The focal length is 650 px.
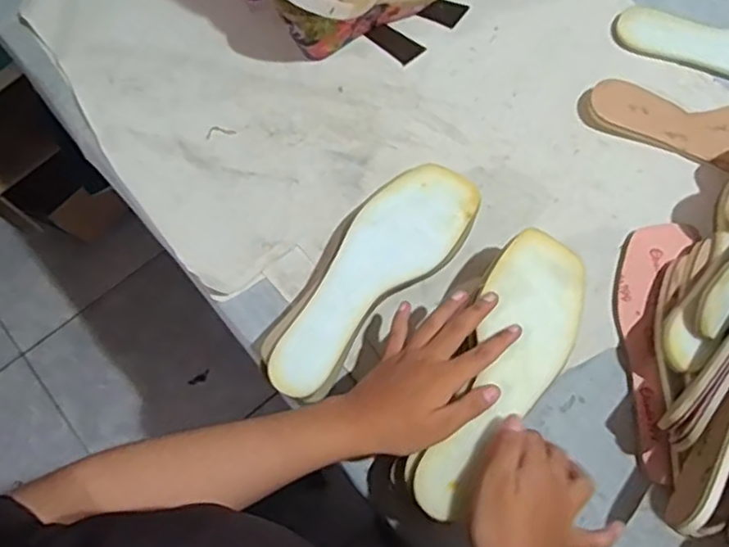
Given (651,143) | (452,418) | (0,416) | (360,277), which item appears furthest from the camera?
(0,416)

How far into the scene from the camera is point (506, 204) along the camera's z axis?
0.65 meters

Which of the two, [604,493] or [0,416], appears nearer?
[604,493]

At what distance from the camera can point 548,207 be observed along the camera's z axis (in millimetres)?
648

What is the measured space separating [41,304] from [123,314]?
17.9cm

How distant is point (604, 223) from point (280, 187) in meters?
0.32

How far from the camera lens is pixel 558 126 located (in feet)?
2.19

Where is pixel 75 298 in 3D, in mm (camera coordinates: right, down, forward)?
(-612, 53, 1375)

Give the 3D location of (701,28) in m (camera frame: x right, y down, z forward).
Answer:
(0.355, -0.258, 0.684)

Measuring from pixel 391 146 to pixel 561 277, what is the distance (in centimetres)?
22.7

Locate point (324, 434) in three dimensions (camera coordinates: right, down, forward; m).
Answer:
(-0.028, 0.115, 0.465)

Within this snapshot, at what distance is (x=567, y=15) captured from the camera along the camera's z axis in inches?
27.56

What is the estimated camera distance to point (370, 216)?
1.894ft

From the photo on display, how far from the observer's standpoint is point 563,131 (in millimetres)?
667

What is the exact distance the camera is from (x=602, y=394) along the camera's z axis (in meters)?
0.60

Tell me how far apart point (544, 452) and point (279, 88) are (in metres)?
0.44

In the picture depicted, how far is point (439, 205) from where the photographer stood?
22.65 inches

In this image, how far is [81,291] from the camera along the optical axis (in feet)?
4.49

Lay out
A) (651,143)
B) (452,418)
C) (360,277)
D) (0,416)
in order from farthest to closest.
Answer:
(0,416), (651,143), (360,277), (452,418)

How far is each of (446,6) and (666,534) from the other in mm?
565

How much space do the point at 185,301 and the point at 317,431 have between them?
959 mm

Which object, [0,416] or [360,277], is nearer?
[360,277]

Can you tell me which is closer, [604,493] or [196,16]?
[604,493]
